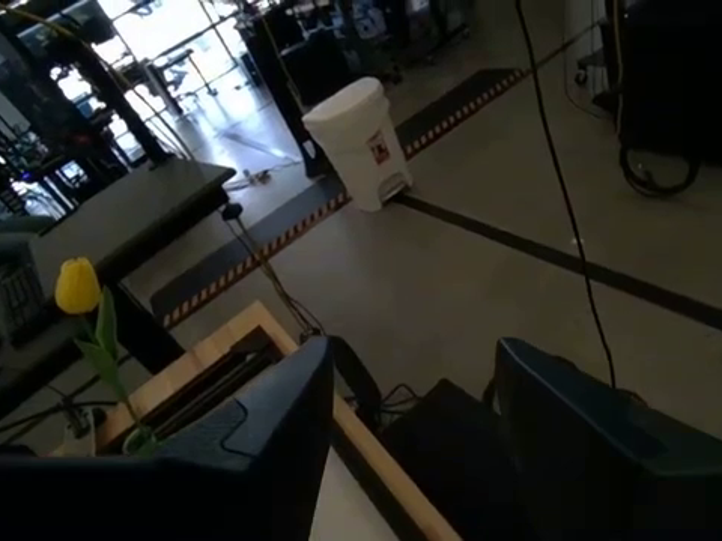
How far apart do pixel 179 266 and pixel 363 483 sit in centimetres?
301.0

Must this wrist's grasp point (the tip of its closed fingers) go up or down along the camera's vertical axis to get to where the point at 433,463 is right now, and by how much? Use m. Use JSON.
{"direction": "down", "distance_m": 0.285}

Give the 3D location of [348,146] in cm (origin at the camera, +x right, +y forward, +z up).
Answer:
(-6.3, 250.7, 62.6)

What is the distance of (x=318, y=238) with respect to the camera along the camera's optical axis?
277.0cm

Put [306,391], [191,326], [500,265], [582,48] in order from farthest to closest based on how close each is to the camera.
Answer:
1. [582,48]
2. [191,326]
3. [500,265]
4. [306,391]

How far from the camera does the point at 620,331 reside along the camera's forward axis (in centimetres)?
147.9

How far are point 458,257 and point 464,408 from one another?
1305 mm

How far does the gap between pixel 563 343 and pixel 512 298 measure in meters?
0.291

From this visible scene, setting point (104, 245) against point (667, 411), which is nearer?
point (104, 245)

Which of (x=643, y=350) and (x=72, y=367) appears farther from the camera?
(x=643, y=350)

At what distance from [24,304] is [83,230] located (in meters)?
0.208

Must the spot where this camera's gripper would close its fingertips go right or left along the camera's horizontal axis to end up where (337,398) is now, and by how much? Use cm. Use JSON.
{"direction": "left", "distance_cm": 4.2}

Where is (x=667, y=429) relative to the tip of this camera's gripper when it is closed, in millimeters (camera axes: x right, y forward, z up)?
(29, -43, -2)

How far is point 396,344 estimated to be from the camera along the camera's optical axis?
183.8 cm

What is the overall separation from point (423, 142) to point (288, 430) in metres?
3.232

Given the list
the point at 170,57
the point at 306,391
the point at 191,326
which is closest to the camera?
the point at 306,391

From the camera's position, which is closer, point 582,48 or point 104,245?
point 104,245

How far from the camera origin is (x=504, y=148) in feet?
8.721

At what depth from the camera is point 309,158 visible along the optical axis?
3.487 m

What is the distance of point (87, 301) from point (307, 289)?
197.9 centimetres

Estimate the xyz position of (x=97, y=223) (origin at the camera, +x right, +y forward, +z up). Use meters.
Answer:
(-0.638, 1.208, 0.115)

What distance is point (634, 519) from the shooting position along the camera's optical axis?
0.196ft

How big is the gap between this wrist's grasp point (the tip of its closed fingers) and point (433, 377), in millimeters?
1589

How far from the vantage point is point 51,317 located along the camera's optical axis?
3.464ft

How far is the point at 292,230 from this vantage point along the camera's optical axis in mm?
2959

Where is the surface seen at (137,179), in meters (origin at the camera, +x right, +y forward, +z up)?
(-0.623, 1.393, 0.254)

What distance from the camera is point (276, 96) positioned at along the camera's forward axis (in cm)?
332.5
